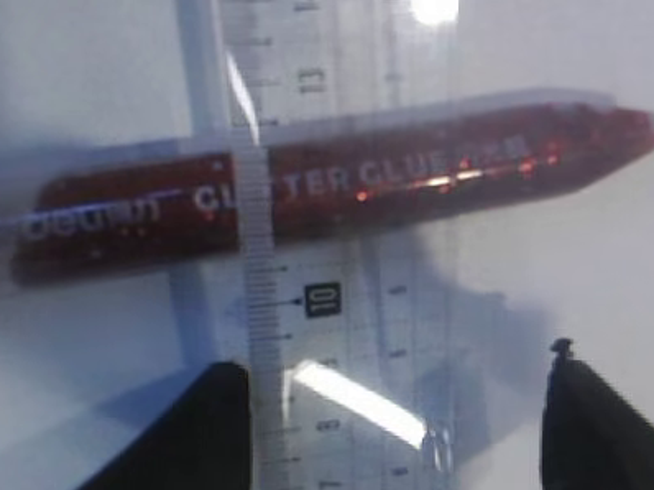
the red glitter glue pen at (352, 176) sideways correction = left: 0.6 centimeters
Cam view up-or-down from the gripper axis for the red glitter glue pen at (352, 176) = up
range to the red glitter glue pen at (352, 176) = 10.6 centimeters
